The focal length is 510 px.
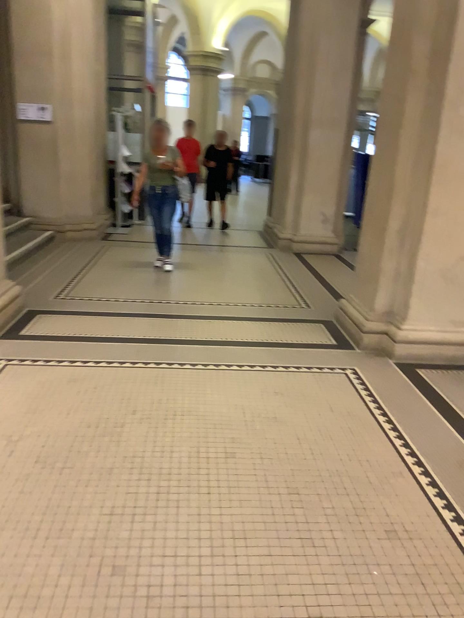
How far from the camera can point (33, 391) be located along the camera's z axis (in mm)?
2988

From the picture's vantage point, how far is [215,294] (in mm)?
4895

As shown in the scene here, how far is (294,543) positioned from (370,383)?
63.8 inches

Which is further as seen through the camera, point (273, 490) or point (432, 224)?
point (432, 224)

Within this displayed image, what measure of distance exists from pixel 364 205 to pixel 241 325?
1373mm

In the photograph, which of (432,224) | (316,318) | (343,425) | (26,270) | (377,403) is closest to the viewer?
(343,425)

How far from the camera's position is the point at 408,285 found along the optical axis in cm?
379

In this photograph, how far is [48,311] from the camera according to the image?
430 centimetres

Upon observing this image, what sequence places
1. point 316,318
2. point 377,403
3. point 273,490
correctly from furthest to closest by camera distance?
1. point 316,318
2. point 377,403
3. point 273,490

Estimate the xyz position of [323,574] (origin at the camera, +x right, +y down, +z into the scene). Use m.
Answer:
(0.33, 0.96, 1.81)

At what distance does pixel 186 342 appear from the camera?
12.7 ft

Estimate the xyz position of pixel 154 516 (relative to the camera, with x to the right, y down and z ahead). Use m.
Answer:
(-0.30, 0.86, 2.05)

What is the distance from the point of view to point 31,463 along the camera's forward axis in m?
2.33

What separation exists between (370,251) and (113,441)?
2478mm

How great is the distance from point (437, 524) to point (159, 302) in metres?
3.08

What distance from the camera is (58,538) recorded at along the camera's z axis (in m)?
1.90

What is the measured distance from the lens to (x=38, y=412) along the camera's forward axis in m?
2.76

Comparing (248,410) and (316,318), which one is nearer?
(248,410)

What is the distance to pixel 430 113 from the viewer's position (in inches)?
140

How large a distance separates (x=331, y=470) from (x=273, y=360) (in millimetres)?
1321

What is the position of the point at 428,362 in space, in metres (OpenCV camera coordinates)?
(1.45, 0.44, 3.78)

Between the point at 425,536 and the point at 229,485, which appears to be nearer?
the point at 425,536

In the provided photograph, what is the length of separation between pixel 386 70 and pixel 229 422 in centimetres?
262
